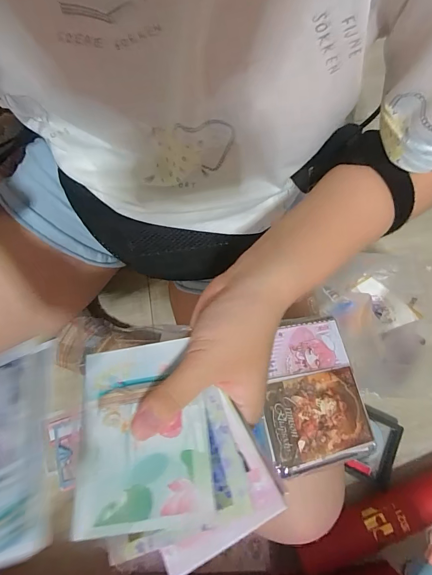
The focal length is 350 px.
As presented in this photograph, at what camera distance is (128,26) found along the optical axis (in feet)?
0.71

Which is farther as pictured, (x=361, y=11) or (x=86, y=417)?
(x=86, y=417)

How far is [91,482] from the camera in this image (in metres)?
0.19

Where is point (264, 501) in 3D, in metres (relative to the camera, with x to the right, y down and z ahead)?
(0.025, 0.109, 0.177)

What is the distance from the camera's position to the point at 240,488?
18.1 centimetres

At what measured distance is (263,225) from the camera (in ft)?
1.18

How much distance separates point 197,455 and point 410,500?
398 millimetres

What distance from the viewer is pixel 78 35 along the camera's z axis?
0.724ft

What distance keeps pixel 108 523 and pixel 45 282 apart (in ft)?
1.04

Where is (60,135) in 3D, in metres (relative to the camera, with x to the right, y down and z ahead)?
(-0.140, -0.137, 0.314)

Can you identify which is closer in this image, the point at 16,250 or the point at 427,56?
the point at 427,56

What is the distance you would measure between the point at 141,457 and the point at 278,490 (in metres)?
0.08

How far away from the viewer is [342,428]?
12.36 inches

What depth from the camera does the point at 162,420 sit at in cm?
19.5

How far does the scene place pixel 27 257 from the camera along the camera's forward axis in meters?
0.41

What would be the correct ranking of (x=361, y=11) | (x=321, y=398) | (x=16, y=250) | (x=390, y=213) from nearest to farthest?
(x=361, y=11) → (x=390, y=213) → (x=321, y=398) → (x=16, y=250)

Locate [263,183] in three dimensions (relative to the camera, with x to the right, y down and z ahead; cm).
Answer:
(4.1, -9.0, 30.2)

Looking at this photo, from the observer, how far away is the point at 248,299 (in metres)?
0.21

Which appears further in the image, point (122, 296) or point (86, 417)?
point (122, 296)

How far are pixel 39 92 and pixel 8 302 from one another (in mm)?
255

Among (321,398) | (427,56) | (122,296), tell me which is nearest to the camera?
(427,56)

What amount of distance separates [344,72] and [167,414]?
217 mm

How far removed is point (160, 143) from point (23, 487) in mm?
253
